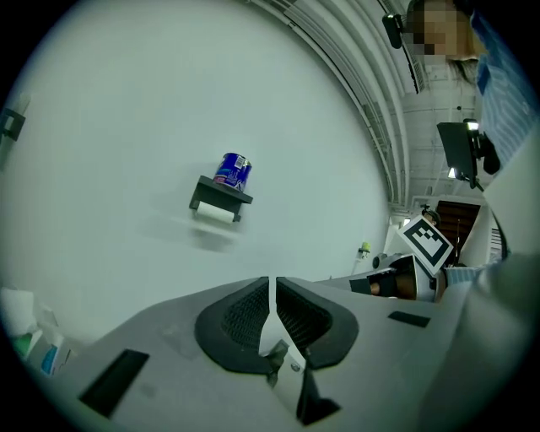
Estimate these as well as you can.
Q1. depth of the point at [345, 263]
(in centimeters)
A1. Depth: 119.0 cm.

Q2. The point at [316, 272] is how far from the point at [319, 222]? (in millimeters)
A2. About 381 mm.

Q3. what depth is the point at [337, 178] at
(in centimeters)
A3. It's about 88.2 cm away.

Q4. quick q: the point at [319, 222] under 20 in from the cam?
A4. No.

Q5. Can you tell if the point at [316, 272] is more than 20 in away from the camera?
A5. Yes.

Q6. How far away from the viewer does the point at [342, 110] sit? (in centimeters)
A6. Maybe 92.0 cm.

